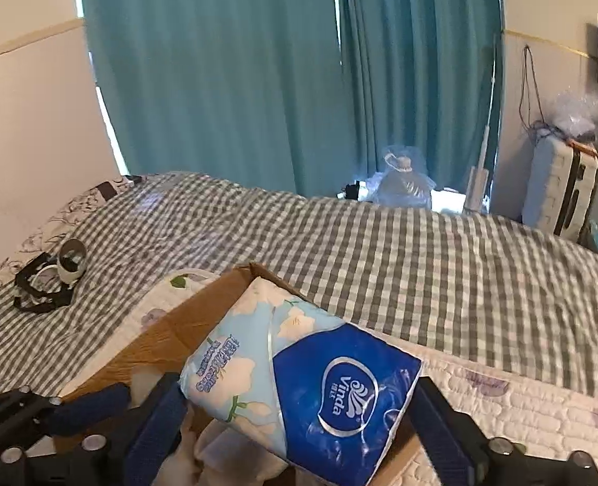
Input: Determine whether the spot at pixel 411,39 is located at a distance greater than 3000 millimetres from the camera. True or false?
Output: false
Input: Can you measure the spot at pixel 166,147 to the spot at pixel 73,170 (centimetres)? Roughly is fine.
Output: 35 centimetres
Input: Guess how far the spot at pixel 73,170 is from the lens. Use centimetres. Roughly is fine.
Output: 60 centimetres
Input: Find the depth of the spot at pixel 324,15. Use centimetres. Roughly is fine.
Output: 145 centimetres
